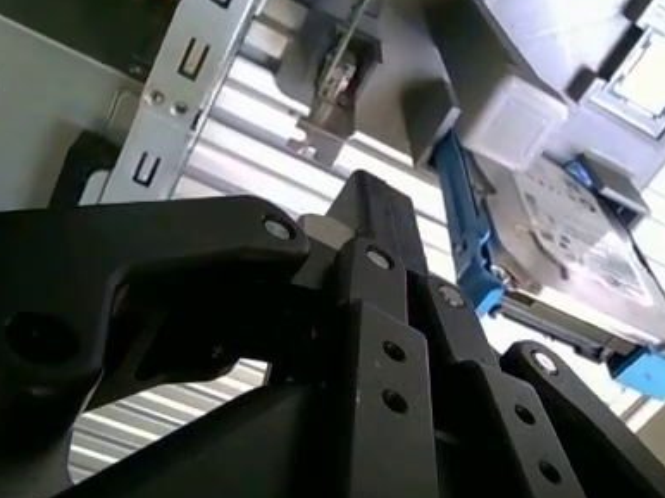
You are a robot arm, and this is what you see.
For this photo, is pixel x=154, y=216 or pixel x=31, y=171 closer to the camera?
pixel x=154, y=216
For this photo, is pixel x=515, y=111 or pixel x=107, y=367 closer to the camera?
pixel x=107, y=367
For this photo, is pixel x=414, y=459 or pixel x=526, y=143 closer to the camera?
pixel x=414, y=459
Range to pixel x=372, y=397?
about 8.1 centimetres
Roughly how far is pixel x=107, y=367 from pixel x=515, y=111 in the actual scene?
about 16.5 centimetres
How far is pixel x=372, y=397 located from pixel x=31, y=171?
about 17.6 centimetres
What's the distance between pixel x=414, y=459 and pixel x=154, y=216?
about 5.3 centimetres
